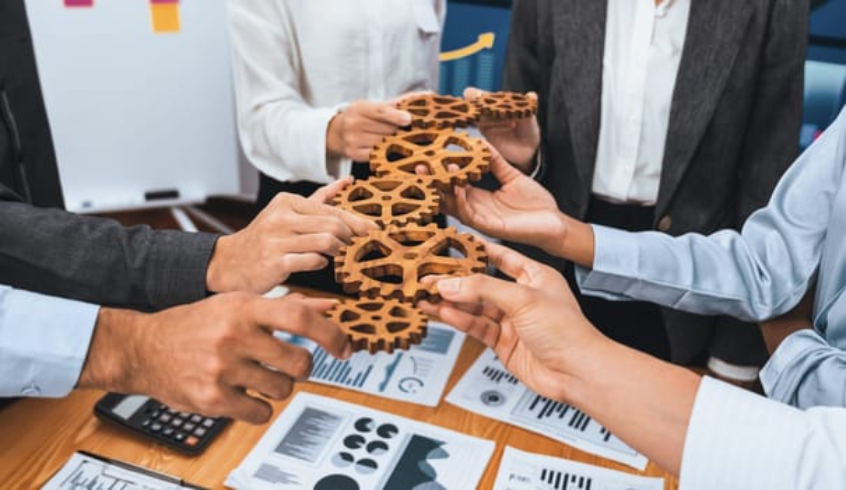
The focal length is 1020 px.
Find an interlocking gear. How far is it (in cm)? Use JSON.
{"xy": [406, 261], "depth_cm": 93.7}
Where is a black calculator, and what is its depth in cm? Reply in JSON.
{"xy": [160, 422], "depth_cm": 103.7}
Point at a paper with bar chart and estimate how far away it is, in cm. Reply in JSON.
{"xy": [534, 410], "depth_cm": 109.2}
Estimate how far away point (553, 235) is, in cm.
114.7
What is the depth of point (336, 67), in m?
1.357
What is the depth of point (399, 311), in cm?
89.2
